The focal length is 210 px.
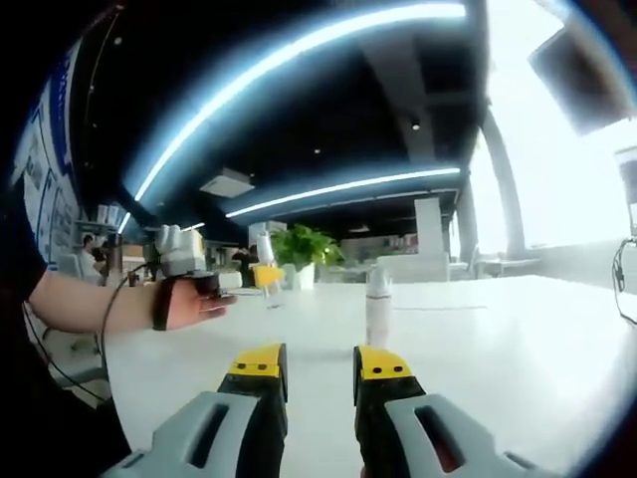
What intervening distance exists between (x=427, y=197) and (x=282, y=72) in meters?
4.53

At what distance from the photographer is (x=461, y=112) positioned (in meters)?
2.00

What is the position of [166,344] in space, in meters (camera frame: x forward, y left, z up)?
(0.229, 0.248, -0.150)

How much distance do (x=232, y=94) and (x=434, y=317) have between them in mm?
2357

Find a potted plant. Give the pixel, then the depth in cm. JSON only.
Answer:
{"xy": [302, 247], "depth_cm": 95.0}

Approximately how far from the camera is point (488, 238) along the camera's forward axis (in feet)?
8.75

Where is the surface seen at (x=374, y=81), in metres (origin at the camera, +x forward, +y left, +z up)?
(1.766, -0.518, 1.827)

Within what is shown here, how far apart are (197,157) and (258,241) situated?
359.2 centimetres

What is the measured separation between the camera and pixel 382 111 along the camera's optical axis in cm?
224.2

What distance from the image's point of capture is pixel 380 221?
5.39 meters

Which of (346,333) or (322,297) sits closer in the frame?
(346,333)

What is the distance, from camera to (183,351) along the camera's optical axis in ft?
0.72

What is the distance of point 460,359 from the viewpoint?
0.19 metres

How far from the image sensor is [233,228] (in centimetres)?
518.8

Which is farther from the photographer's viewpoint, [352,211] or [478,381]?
[352,211]

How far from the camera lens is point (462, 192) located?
4001 millimetres

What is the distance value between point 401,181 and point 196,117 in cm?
393.5

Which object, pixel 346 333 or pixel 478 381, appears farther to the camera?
pixel 346 333
